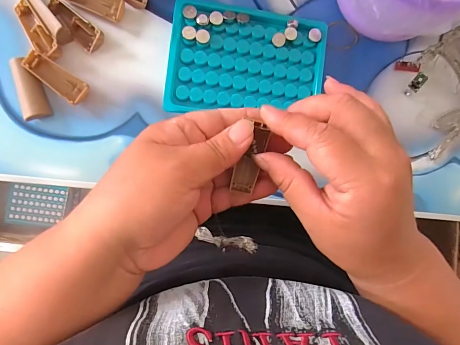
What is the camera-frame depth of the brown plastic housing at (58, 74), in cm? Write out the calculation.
Opposite edges: (27, 54), (85, 97)
Real size across the view ≈ 5.9 cm
Size in the image = √((85 - 27)² + (97 - 54)²) = 72 px
Focal length ≈ 330 px
Distance = focal length × real size / size in the image = 330 × 5.9 / 72 = 27.0 cm
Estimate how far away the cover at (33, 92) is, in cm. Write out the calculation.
Opposite edges: (22, 57), (39, 118)
Real size across the view ≈ 5.2 cm
Size in the image = √((39 - 22)² + (118 - 57)²) = 63 px
Distance = focal length × real size / size in the image = 330 × 5.2 / 63 = 27.2 cm
